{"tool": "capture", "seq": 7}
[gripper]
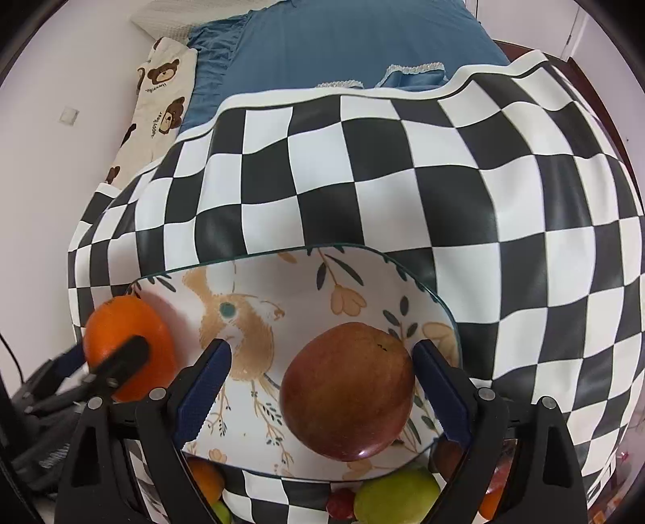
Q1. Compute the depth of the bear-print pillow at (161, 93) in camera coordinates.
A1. 66.2 centimetres.

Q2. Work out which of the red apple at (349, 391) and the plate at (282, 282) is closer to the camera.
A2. The red apple.

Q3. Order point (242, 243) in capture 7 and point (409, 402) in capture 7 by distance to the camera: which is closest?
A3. Point (409, 402) in capture 7.

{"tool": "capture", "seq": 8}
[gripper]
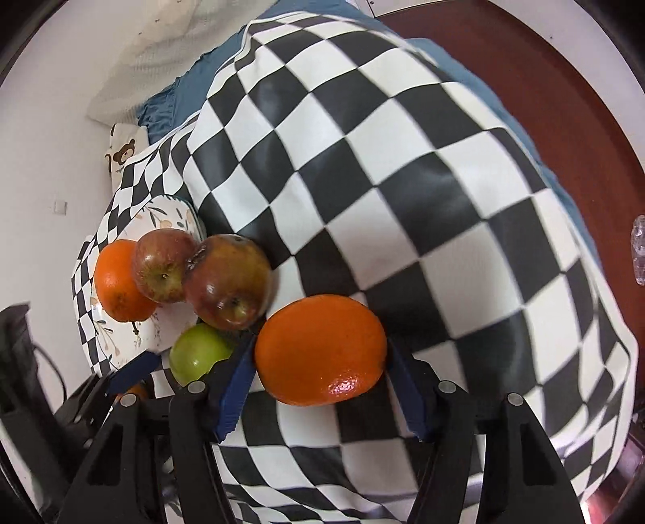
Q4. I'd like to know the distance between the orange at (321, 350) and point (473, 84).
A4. 19.0 centimetres.

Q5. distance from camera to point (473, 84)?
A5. 10.8 centimetres.

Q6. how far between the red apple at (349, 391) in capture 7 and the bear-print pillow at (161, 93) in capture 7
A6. 118.1 centimetres.

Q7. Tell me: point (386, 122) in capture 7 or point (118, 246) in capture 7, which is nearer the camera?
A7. Point (386, 122) in capture 7.

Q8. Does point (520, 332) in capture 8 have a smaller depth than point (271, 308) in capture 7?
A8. Yes.

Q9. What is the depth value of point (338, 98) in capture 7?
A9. 15.1 centimetres.

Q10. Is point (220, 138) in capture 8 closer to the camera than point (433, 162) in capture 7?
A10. No.

